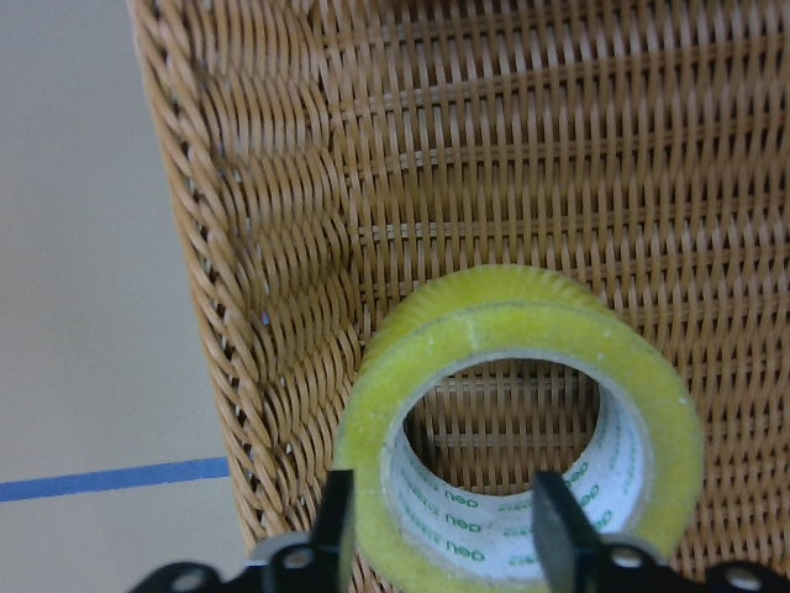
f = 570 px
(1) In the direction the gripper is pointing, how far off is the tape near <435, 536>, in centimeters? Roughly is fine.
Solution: 5 cm
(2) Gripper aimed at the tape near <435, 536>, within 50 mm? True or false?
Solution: True
